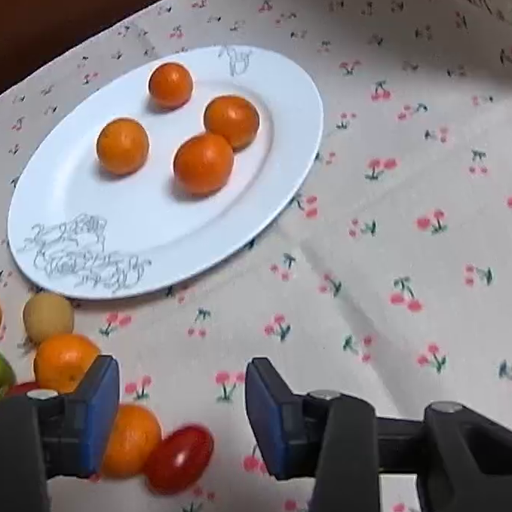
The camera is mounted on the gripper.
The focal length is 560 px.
measured distance the red cherry tomato seen at x=178, y=461 to the orange seen at x=203, y=161 - 6.0 inches
object width the orange seen at x=203, y=161 - 1.2 inches
range to the orange seen at x=203, y=161 - 11.4 inches
the white plate depth from viewpoint - 12.8 inches
